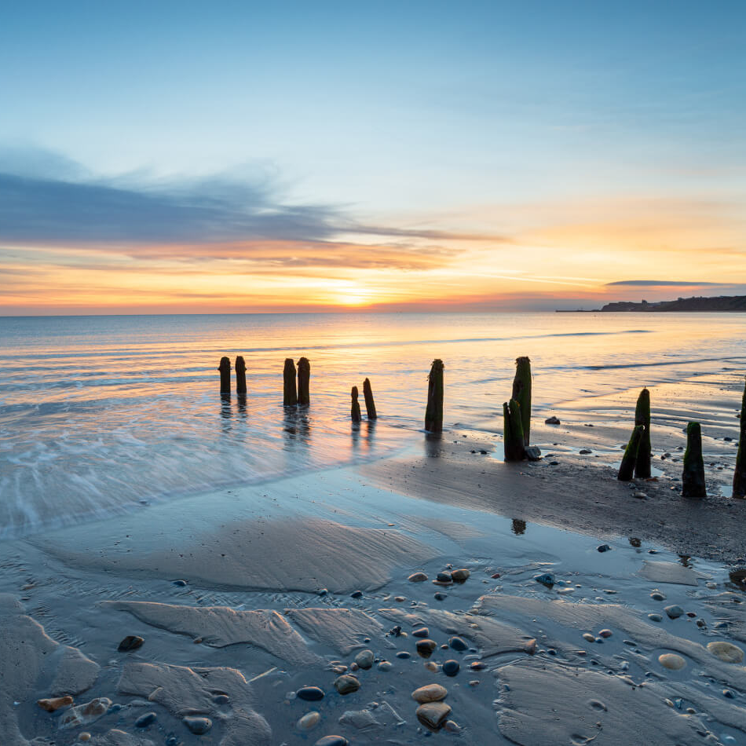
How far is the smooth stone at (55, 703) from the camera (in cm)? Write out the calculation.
Opposite edges: (37, 704), (73, 699)
Physical span ~ 29.1 cm
Span in pixels = sqrt((73 - 37)**2 + (704 - 699)**2) = 36 px
Focal length ~ 530 px
Distance = focal length * physical span / span in pixels = 530 * 29.1 / 36 = 428.4 cm
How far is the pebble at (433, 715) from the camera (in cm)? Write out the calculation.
Opposite edges: (415, 712), (450, 712)
Physical span ~ 26.4 cm
Span in pixels = 450 - 415 = 35 px
Distance = focal length * physical span / span in pixels = 530 * 26.4 / 35 = 399.8 cm
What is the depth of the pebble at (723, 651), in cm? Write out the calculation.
Opposite edges: (707, 644), (743, 659)
Physical span ~ 33.8 cm
Span in pixels = sqrt((743 - 707)**2 + (659 - 644)**2) = 39 px
Distance = focal length * physical span / span in pixels = 530 * 33.8 / 39 = 459.3 cm
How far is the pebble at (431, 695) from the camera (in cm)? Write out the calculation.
Opposite edges: (411, 696), (447, 691)
Physical span ~ 28.6 cm
Span in pixels = sqrt((447 - 411)**2 + (696 - 691)**2) = 36 px
Distance = focal length * physical span / span in pixels = 530 * 28.6 / 36 = 421.1 cm
